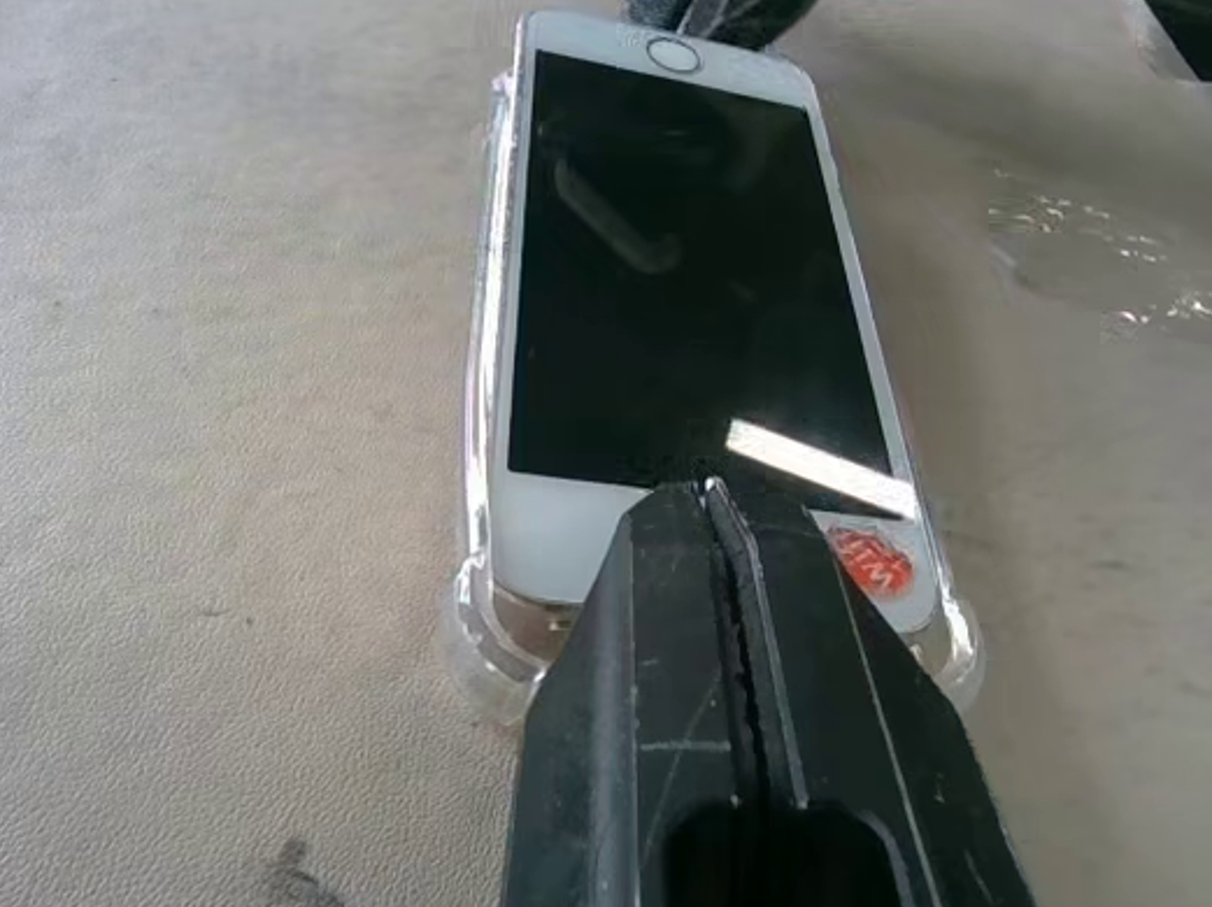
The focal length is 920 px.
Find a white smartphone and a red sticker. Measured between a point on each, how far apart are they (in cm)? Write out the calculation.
White smartphone: pixel (675, 352), depth: about 12.7 cm
Red sticker: pixel (882, 570), depth: about 11.1 cm
Gap in the image plane: about 3.7 cm
Depth gap = 12.7 - 11.1 = 1.6 cm
Straight-line distance = sqrt(gap in the image plane^2 + depth gap^2) = sqrt(3.7^2 + 1.6^2) = 4.0 cm
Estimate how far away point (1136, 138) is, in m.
0.25
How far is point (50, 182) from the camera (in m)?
0.14
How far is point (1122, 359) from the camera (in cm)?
17.2
